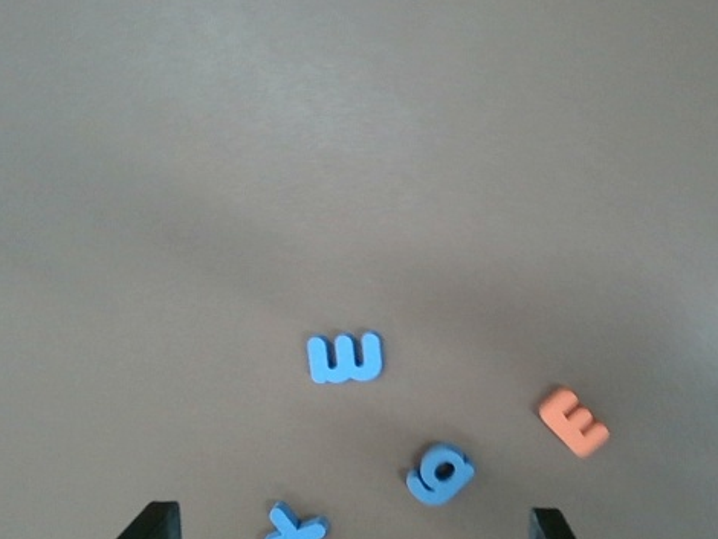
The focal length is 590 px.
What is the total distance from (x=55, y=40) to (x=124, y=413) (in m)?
0.19

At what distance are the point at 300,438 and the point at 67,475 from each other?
137 mm

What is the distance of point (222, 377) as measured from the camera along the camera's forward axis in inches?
12.45

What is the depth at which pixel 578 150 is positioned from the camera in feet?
0.92

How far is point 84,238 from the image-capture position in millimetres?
318

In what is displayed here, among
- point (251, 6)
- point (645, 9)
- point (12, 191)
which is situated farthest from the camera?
point (12, 191)

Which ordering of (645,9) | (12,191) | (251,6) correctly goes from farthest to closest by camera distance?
(12,191) > (251,6) > (645,9)

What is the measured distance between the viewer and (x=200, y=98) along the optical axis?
0.30m

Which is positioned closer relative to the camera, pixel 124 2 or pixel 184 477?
pixel 124 2

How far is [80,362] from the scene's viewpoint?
326 mm

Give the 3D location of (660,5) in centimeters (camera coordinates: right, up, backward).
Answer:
(13.8, 12.0, -26.9)

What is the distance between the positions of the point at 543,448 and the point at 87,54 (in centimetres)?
30.4

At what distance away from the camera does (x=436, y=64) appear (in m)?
0.28

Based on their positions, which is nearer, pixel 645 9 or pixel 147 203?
pixel 645 9

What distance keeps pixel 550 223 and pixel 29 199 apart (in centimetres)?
26.7

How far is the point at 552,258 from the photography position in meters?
0.29

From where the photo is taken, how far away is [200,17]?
29.7 centimetres

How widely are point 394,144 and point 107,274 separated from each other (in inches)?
6.47

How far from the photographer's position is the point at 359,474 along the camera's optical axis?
1.024 ft

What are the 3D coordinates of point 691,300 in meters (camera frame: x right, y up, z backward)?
(0.163, -0.015, -0.280)

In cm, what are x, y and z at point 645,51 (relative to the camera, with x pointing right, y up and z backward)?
(13.2, 10.1, -27.2)

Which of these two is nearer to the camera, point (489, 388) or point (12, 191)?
point (489, 388)

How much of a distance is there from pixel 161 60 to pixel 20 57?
73mm
